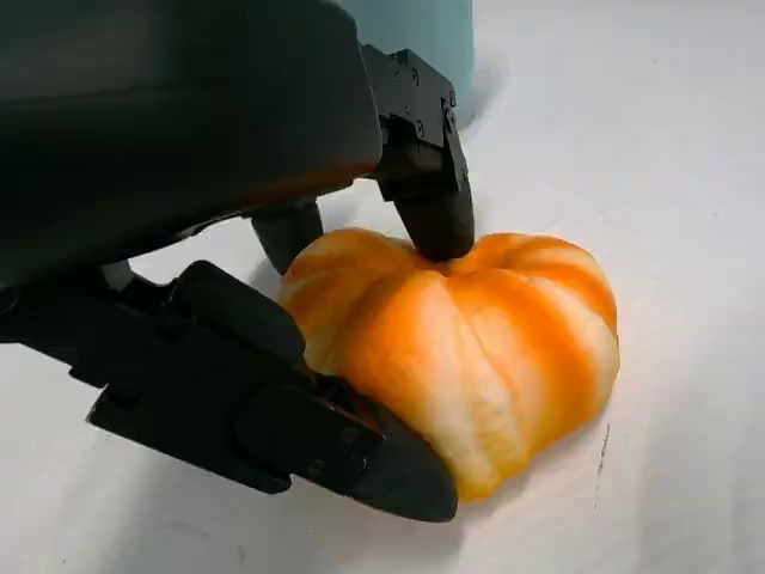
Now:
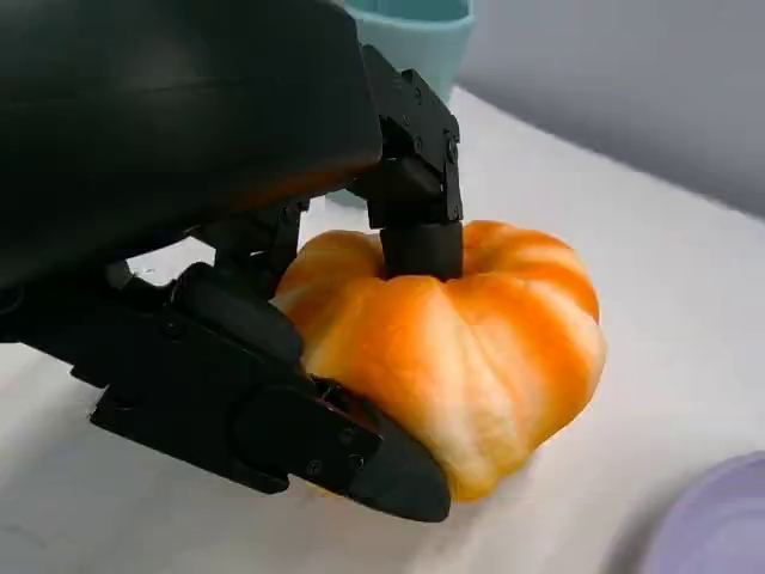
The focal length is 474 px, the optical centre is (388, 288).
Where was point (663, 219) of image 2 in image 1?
out of view
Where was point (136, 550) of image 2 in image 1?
[277, 526]
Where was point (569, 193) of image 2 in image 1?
[649, 36]
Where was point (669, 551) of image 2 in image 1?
out of view
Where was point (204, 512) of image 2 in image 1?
hidden
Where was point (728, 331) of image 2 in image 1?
out of view
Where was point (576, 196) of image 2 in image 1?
[660, 37]
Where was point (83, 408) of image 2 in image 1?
hidden
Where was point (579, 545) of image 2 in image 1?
out of view
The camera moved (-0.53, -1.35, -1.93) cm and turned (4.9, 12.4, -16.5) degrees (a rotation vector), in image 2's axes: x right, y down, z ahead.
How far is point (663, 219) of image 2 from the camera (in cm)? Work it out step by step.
In image 1: out of view, so can't triangulate
Depth by eye ≈ 30.3 cm
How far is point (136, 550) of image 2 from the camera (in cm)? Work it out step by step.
In image 1: (277, 526)
Lens distortion: small
With the camera's turn undone = (277, 526) rotated by (-4.9, -12.4, 16.5) degrees = (72, 541)
Parallax in x = 72 − 136 = -64 px
Pixels from centre = 72 − 388 = -316 px
Depth = (focal length × move right − pixels from centre × move ahead) / parallax = (474 × (-0.53) − (-316) × (-1.93)) / (-64) = (-251.22 − 609.88) / (-64) = -861.1 / (-64) = 13.5 cm
